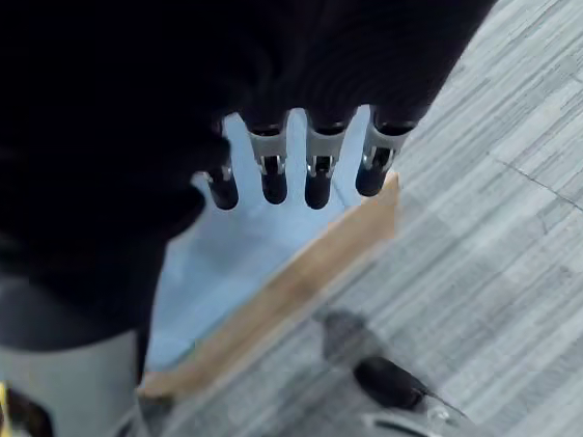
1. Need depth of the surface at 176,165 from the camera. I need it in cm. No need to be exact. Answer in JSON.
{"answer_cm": 7}
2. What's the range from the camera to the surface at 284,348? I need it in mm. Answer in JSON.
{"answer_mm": 603}
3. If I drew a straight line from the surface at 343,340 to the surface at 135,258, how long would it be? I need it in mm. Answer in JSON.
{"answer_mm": 551}
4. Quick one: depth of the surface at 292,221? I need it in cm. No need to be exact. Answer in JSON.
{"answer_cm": 37}
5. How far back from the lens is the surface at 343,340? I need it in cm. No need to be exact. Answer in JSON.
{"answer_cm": 58}
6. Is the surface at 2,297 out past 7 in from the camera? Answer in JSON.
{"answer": false}
